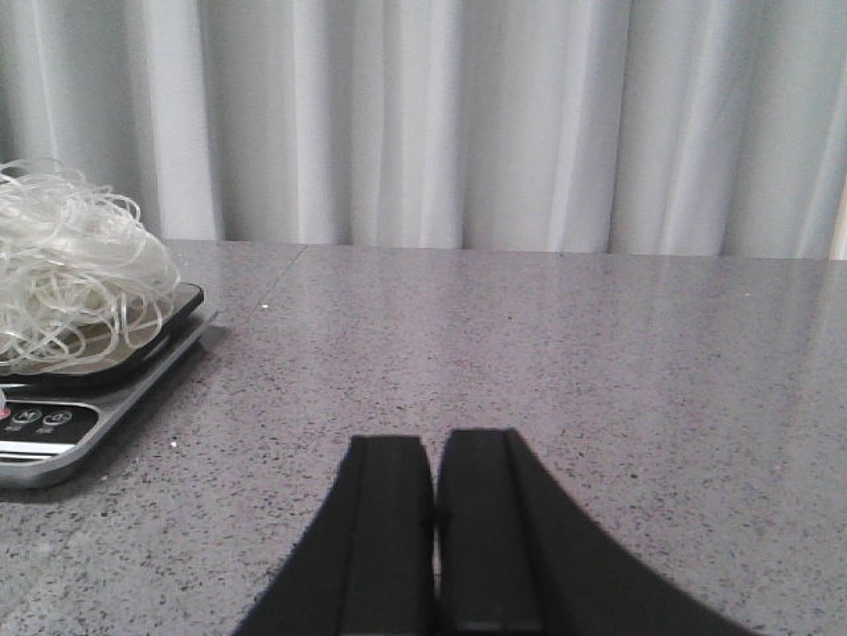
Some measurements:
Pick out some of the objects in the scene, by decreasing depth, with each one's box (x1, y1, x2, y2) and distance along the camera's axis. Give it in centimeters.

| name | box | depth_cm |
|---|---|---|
| white curtain | [0, 0, 847, 257] | 68.9 |
| black tray | [0, 282, 204, 388] | 43.2 |
| white noodle pile | [0, 160, 179, 376] | 34.7 |
| gray kitchen scale | [0, 284, 214, 488] | 30.7 |

